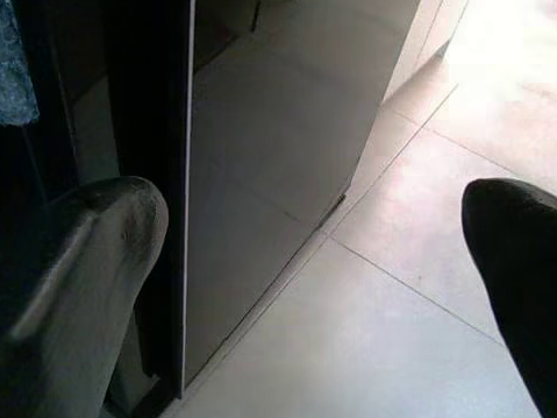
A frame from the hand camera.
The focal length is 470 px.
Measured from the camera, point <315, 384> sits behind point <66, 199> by 73.8 centimeters.
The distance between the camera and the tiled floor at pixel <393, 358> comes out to 86.3 centimeters.
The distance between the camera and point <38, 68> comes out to 24.7 centimeters.
